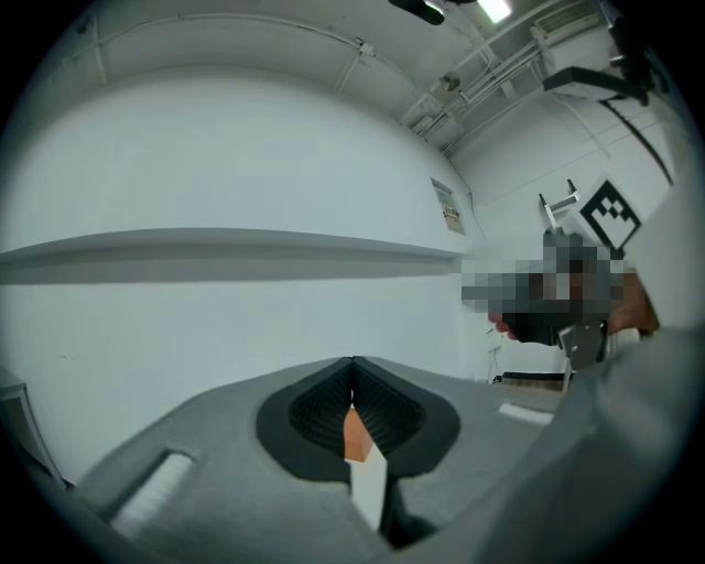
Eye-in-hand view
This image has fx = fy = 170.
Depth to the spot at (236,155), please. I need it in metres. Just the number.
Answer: 0.499
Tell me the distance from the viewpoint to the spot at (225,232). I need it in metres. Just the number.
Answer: 0.489
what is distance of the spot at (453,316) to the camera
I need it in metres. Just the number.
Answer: 1.262
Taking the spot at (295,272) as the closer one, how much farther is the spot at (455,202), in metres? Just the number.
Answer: 0.865
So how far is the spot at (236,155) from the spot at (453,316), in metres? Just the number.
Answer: 1.728
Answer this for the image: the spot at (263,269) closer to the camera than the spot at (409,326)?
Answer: yes
